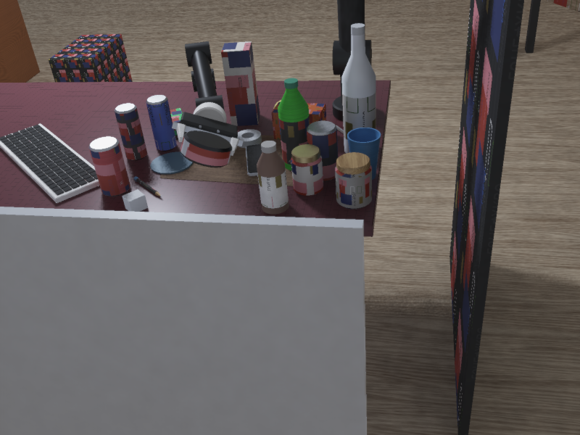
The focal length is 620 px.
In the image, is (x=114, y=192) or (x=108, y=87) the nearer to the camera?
(x=114, y=192)

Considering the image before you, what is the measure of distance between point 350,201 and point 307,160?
0.125 metres

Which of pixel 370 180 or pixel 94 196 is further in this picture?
pixel 94 196

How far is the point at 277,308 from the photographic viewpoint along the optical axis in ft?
3.131

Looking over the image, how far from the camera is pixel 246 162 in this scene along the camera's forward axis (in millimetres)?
1484

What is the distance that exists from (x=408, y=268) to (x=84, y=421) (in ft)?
4.103

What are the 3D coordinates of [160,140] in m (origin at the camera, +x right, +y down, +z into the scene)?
(-0.324, -0.193, 1.559)

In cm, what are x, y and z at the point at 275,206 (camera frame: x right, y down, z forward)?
(-2.9, -2.2, 129.4)

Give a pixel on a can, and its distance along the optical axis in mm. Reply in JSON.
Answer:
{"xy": [130, 131], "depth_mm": 1504}

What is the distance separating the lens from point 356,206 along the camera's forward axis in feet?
4.218

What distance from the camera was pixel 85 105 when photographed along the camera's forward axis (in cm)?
187.1

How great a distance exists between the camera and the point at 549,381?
1703 millimetres

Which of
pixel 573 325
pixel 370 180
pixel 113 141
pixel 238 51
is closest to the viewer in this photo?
pixel 370 180

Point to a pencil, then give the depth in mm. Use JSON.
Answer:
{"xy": [146, 186], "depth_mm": 1424}

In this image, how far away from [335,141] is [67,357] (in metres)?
0.687

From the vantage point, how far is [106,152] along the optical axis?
135.1cm

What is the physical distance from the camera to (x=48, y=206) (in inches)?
55.27

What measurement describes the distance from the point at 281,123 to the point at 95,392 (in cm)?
67.8

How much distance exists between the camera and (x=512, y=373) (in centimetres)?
173.8
